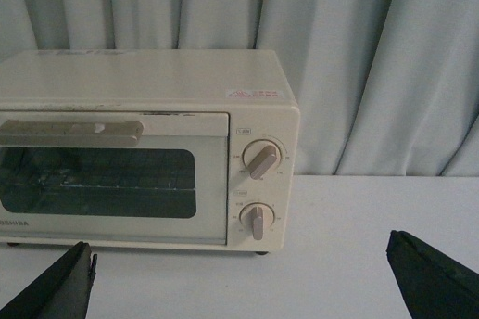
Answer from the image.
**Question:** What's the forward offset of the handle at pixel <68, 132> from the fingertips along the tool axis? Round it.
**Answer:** 22 cm

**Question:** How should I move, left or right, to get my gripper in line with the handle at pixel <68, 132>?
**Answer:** left

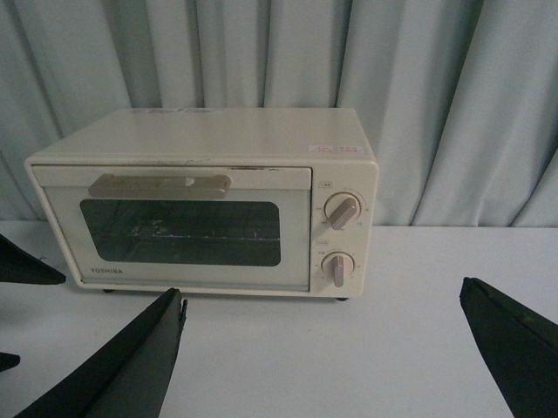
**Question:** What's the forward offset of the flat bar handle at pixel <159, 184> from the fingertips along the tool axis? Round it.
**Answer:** 22 cm

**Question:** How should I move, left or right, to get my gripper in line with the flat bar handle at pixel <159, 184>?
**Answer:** left

